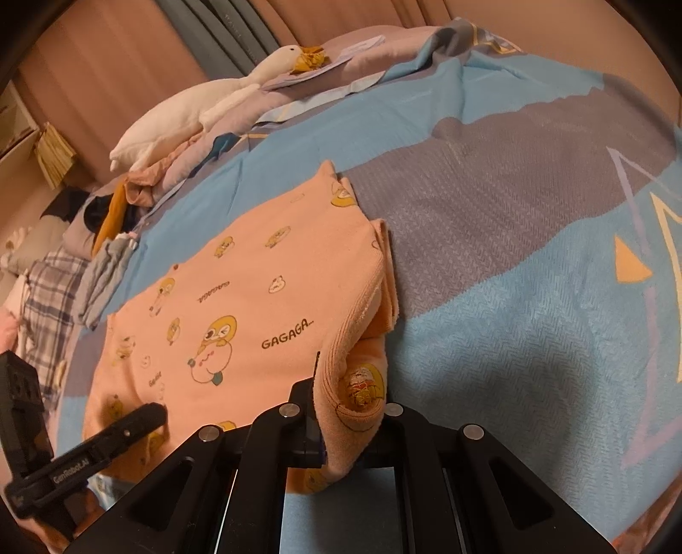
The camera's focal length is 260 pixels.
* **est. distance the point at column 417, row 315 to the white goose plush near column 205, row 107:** 35.0 inches
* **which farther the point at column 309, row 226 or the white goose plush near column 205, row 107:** the white goose plush near column 205, row 107
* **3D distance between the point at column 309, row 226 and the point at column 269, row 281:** 1.9 inches
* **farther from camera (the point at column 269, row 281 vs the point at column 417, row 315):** the point at column 269, row 281
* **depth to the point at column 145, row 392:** 6.8 inches
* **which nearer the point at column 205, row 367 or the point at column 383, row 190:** the point at column 205, row 367
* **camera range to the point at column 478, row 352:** 4.0 inches
